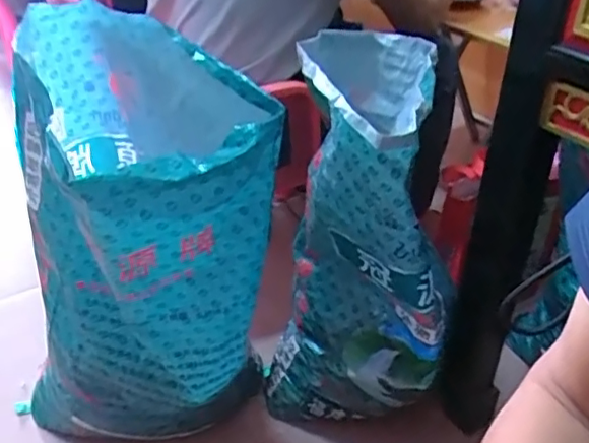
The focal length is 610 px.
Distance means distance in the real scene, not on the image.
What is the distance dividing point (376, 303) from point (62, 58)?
1.786 ft

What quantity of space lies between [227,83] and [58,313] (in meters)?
0.403

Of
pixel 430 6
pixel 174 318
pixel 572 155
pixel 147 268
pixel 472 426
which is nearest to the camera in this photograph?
pixel 147 268

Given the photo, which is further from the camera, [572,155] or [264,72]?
[264,72]

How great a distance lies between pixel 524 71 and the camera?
2.338ft

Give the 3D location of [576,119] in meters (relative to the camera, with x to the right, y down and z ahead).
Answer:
(0.315, -0.114, 0.677)

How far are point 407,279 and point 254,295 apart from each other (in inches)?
7.90

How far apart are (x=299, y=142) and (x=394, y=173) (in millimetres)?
534

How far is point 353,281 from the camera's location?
2.875ft

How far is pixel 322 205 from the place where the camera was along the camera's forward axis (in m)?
0.780

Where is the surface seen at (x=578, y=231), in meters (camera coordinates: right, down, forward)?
(0.160, 0.005, 0.342)

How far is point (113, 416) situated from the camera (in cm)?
87.5

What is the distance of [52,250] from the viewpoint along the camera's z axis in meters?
0.783

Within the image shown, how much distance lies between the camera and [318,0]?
1.086 m

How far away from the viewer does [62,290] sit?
2.743 feet

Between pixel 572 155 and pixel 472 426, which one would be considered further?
pixel 472 426

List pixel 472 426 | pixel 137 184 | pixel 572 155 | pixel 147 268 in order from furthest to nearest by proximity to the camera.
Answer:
pixel 472 426
pixel 572 155
pixel 147 268
pixel 137 184

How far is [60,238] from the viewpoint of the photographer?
30.26 inches

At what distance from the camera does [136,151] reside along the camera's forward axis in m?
0.948

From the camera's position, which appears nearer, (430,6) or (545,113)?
(545,113)

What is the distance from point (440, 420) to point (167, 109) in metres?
0.678

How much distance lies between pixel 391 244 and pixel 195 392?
0.351 metres

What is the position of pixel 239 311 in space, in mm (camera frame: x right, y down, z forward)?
(-72, 117, 787)
